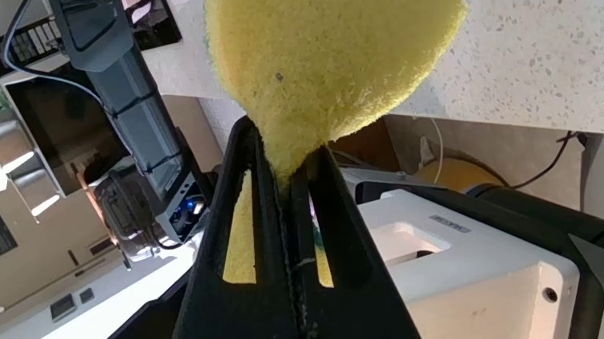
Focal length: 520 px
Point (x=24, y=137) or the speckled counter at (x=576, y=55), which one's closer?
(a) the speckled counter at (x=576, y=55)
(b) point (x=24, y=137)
a
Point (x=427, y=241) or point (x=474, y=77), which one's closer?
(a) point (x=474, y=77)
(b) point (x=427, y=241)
a
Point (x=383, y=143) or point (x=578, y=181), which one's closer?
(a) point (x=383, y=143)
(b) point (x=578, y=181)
b
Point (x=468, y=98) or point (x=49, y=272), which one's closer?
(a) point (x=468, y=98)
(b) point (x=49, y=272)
a
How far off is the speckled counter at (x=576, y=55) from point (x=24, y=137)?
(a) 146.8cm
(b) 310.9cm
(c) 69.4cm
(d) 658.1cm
a
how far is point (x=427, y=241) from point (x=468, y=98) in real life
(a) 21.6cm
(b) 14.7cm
b
